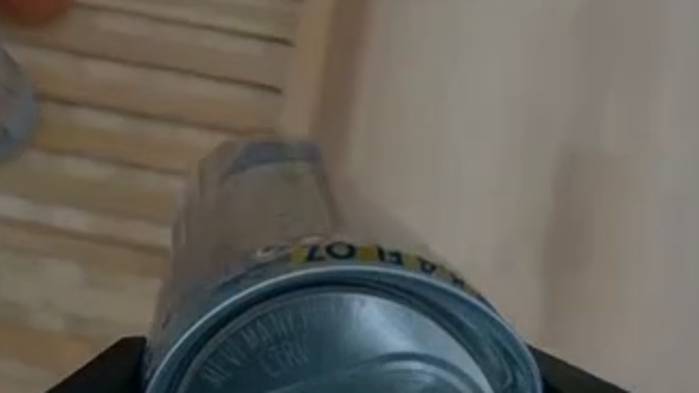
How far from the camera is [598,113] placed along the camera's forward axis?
0.386m

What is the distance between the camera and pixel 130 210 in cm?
34.9

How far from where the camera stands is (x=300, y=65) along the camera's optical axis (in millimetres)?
360

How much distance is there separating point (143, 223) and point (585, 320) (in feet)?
0.750

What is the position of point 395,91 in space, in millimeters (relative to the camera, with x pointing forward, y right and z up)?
(378, 23, 54)

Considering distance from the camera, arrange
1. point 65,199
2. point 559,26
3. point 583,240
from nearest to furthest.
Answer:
1. point 65,199
2. point 583,240
3. point 559,26

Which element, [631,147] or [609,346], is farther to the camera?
[631,147]

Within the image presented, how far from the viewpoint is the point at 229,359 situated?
8.1 cm

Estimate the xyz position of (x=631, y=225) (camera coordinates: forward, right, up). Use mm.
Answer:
(373, 143, -16)

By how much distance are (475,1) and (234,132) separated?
0.489ft

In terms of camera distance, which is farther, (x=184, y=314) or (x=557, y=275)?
(x=557, y=275)

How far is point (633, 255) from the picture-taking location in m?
0.370

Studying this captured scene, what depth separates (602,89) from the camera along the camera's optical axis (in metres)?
0.390

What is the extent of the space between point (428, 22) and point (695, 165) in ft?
0.518

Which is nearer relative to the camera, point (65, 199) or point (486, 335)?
point (486, 335)

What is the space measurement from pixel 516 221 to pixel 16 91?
0.253 metres

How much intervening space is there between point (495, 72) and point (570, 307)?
12.9 centimetres

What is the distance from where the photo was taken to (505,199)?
1.215 feet

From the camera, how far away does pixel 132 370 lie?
0.087 metres

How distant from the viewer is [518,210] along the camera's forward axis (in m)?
0.370

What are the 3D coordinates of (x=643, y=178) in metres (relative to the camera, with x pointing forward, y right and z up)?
(0.380, 0.151, 0.008)

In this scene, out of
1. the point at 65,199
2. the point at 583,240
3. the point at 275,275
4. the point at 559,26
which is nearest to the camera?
the point at 275,275

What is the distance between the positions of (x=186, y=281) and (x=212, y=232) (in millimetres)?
16
